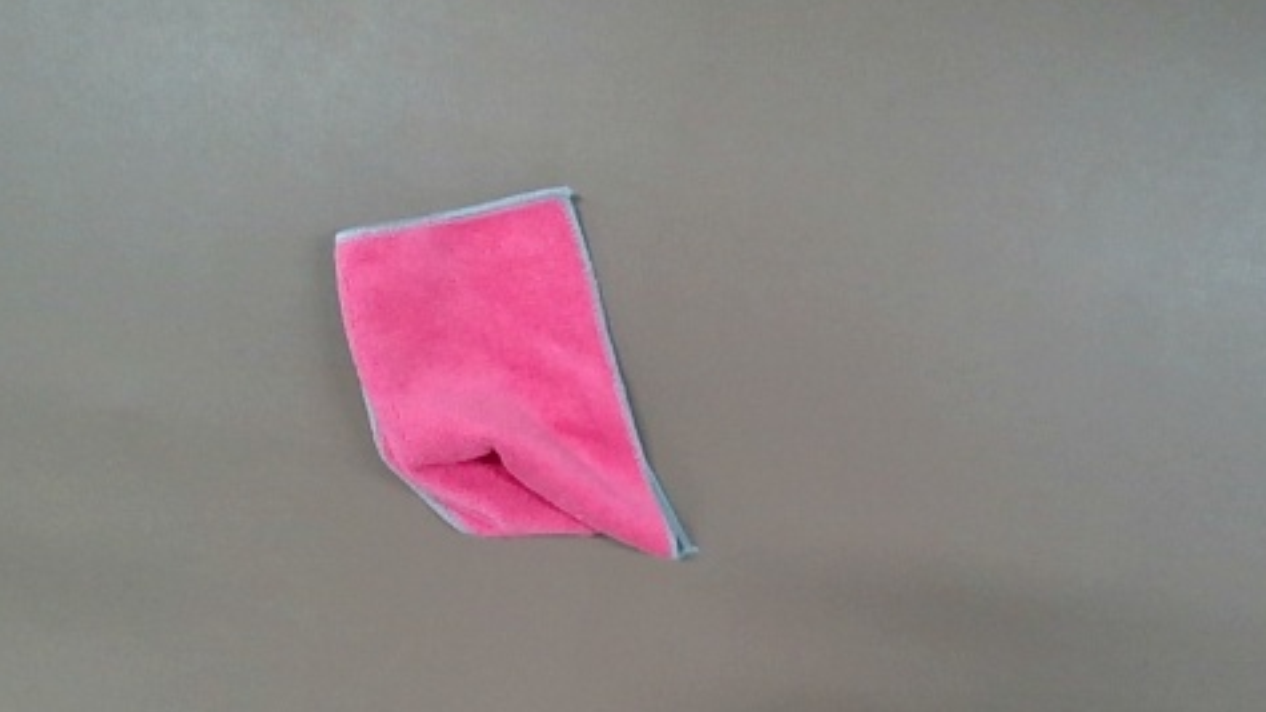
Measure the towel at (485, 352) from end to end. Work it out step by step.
True span ≈ 18.5 cm
Endpoints: (439, 213), (546, 532)
Apparent span = √((546 − 439)² + (532 − 213)²) = 336 px
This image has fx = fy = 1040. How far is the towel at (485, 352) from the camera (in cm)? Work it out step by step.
Depth = focal length × true span / apparent span = 1040 × 18.5 / 336 = 57.3 cm
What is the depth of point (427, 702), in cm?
61.9
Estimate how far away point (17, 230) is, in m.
0.555
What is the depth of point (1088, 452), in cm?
58.6
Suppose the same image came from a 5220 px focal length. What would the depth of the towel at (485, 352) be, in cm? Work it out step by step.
Depth = focal length × true span / apparent span = 5220 × 18.5 / 336 = 287.4 cm
